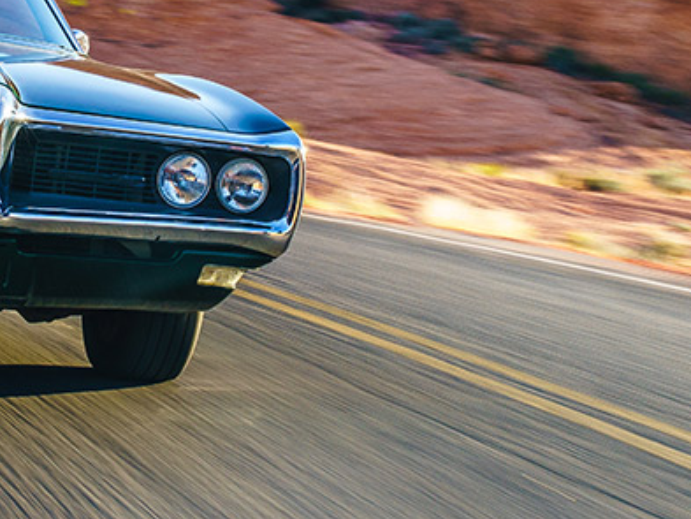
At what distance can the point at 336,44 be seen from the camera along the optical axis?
32.7 meters

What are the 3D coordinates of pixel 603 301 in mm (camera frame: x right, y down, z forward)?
(1487, 244, 9060)

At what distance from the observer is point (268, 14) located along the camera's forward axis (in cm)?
3404

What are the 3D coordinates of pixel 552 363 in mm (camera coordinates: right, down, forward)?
(846, 431, 6409)

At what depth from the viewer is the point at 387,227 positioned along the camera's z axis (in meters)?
13.0

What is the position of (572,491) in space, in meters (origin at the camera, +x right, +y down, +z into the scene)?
(0.61, 0.64, 4.27)

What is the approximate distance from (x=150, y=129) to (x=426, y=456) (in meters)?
1.28

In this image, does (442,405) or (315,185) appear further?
(315,185)

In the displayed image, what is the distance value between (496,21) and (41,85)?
116ft

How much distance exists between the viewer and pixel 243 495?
12.6 feet

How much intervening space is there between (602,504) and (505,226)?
12.9 meters

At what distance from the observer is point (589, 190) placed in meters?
24.4

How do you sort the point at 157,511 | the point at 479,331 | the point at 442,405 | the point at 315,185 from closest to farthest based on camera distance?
1. the point at 157,511
2. the point at 442,405
3. the point at 479,331
4. the point at 315,185

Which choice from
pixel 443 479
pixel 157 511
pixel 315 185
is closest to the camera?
pixel 157 511

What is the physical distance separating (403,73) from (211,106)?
27.0 m

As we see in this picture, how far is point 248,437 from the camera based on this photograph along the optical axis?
444 cm

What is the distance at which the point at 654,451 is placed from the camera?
193 inches

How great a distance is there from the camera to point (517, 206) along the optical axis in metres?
20.5

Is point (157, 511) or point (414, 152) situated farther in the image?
point (414, 152)

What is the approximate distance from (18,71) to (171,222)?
66 cm

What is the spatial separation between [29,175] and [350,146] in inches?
848

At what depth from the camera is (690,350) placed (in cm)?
730

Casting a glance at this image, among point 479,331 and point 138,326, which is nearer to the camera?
point 138,326
